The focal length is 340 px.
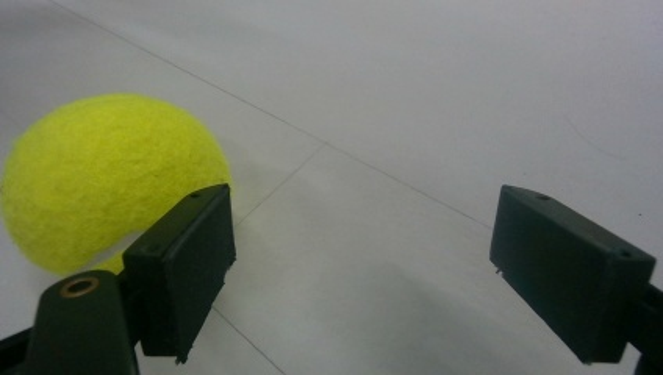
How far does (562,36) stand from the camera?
0.785ft

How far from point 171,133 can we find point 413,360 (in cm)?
10.6

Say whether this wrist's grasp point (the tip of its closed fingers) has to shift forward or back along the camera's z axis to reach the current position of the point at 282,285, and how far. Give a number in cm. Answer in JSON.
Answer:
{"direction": "forward", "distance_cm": 1.8}

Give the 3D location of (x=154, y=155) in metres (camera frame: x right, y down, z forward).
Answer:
(-0.051, -0.009, 0.097)

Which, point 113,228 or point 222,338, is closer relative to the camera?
point 113,228

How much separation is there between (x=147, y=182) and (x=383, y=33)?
0.208m

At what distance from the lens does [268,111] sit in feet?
0.640

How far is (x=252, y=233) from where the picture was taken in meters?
0.145

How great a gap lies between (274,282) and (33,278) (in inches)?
3.82

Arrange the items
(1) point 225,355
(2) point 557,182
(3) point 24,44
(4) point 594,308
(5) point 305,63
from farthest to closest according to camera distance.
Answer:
(3) point 24,44, (5) point 305,63, (2) point 557,182, (1) point 225,355, (4) point 594,308

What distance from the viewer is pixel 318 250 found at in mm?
139

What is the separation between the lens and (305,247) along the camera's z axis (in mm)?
140

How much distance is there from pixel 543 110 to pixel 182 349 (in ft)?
0.681

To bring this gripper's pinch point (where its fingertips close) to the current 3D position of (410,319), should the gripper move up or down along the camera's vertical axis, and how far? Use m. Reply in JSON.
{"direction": "down", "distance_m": 0.041}

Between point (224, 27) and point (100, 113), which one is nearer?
point (100, 113)

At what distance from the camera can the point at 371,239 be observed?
14.1 cm

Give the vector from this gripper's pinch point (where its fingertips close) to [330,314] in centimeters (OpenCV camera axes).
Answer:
(-0.9, 4.0, 1.0)

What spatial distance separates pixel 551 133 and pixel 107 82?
0.883ft

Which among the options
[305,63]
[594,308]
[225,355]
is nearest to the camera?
[594,308]

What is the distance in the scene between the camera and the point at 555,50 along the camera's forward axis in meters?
0.228

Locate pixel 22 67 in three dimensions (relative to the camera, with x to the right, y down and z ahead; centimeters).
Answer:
(-21.3, -8.2, 23.4)

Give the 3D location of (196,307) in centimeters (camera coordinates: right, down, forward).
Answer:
(-2.9, 2.5, 7.2)

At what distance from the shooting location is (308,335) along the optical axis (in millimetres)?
118

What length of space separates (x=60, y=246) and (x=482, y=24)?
283 mm

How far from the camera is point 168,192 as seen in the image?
0.098 m

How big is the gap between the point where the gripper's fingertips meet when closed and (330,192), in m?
0.046

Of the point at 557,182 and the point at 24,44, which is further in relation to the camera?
the point at 24,44
